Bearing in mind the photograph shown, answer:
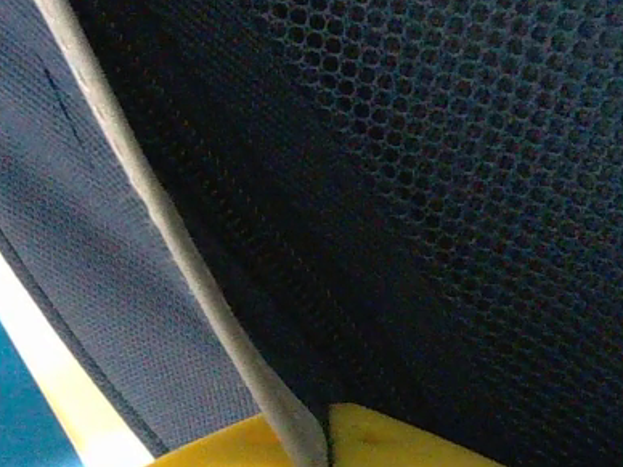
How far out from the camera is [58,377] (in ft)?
2.08

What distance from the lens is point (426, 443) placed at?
0.251 feet

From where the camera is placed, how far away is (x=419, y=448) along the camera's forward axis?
7.5cm

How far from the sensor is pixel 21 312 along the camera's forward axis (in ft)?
2.02

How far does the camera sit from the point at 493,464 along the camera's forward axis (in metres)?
0.07

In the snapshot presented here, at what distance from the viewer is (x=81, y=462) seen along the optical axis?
0.64m

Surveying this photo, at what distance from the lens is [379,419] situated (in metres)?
0.09
